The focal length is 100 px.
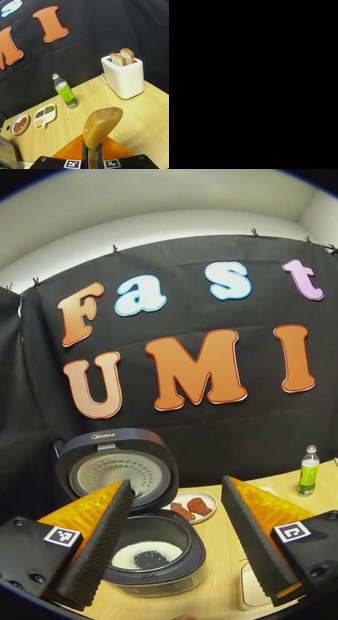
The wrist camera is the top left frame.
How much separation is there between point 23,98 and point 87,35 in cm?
67.4

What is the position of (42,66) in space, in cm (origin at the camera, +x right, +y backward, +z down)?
(-26.7, -58.7, -13.3)

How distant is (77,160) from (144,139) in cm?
26.0

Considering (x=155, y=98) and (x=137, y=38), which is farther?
(x=137, y=38)

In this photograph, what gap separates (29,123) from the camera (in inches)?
19.92

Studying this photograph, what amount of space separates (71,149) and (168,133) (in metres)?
0.297

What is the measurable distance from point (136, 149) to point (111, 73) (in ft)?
1.061

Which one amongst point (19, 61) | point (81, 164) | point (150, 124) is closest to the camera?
point (81, 164)

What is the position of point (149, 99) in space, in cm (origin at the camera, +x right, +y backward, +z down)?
(26.2, -33.5, 6.7)

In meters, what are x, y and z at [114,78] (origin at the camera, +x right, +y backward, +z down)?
(0.119, -0.384, -0.027)

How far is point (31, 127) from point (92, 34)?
74.6 cm

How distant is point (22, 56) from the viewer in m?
0.515

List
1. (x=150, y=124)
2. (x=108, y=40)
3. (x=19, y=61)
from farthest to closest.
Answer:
(x=108, y=40) > (x=19, y=61) > (x=150, y=124)

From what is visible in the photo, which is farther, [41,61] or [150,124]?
[41,61]

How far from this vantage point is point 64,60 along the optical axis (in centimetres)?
60.8

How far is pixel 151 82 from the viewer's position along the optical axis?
70.2cm

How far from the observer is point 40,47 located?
1.732 feet

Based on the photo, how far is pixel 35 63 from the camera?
1.854ft

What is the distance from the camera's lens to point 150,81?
70.6 cm

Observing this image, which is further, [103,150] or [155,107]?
[155,107]

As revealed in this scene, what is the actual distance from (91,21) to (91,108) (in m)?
0.603

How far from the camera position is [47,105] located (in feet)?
1.869

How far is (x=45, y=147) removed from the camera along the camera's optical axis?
31.4 cm
